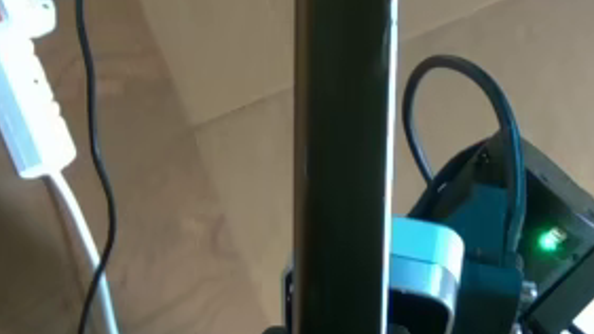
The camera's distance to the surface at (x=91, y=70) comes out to 707 mm.
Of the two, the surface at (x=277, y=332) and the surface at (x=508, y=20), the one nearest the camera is the surface at (x=277, y=332).
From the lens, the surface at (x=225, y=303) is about 851 mm away.
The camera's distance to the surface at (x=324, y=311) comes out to 74 mm.
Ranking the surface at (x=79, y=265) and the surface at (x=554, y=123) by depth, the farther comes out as the surface at (x=554, y=123).
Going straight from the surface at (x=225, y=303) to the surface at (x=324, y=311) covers 796 mm.
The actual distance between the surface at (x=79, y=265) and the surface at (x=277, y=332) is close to 514 mm.
